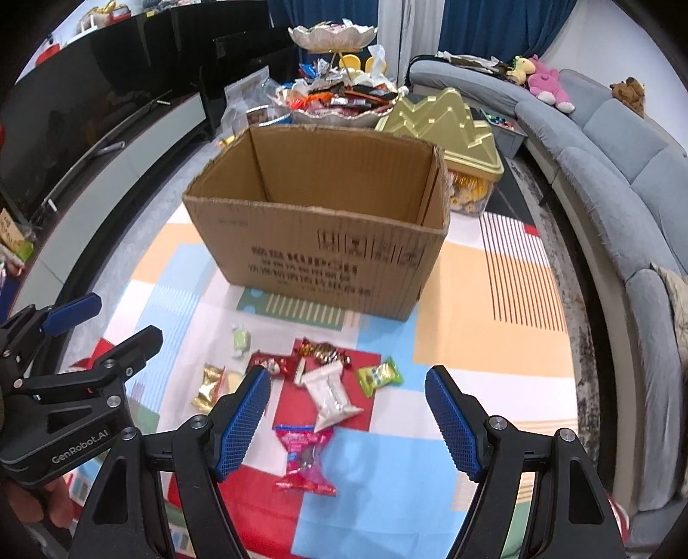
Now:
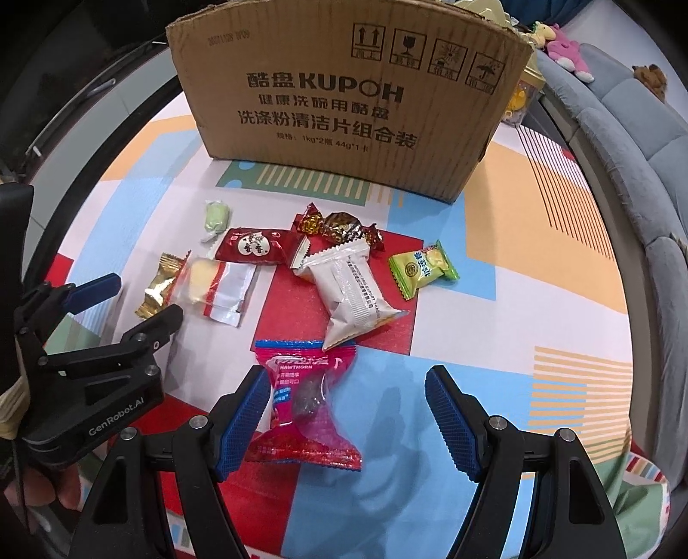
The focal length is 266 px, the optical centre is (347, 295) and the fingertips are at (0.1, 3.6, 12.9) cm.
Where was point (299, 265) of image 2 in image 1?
[298, 381]
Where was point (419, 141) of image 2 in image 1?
[373, 293]
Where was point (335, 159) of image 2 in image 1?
[319, 297]
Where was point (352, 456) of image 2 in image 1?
[330, 489]
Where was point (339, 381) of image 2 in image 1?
[324, 448]
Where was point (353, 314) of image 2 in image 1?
[329, 414]
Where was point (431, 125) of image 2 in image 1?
[379, 286]
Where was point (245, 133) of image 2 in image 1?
[254, 276]
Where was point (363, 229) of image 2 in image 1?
[338, 354]
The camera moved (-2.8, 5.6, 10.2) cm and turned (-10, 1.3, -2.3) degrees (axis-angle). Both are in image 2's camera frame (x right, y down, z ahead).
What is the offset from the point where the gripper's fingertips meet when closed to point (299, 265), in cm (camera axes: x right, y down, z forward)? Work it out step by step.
Match in image 1: (298, 381)
Lens distortion: too large to triangulate
Estimated depth: about 15.7 cm
Right of the camera = (x - centre x) * depth / focal length = (299 - 347) * 15.7 / 266 = -2.8 cm
Down from the camera = (y - centre y) * depth / focal length = (265 - 295) * 15.7 / 266 = -1.8 cm
From the fingertips = (right, down, depth) - fingertips = (-2.8, -1.8, 15.7) - (0.1, 3.6, 12.9) = (-2.9, -5.4, 2.8) cm
Would the fingertips close on that exact spot? no
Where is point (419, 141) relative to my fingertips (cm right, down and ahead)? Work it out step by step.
Match in image 1: (373, 293)
Lens distortion: too large to triangulate
Estimated depth: about 15.0 cm
Right of the camera: about 4.8 cm
Down from the camera: about -10.3 cm
From the fingertips = (right, down, depth) - fingertips = (4.8, -10.3, 15.0) - (0.1, 3.6, 12.9) = (4.7, -13.9, 2.1) cm
Would the fingertips close on that exact spot? no
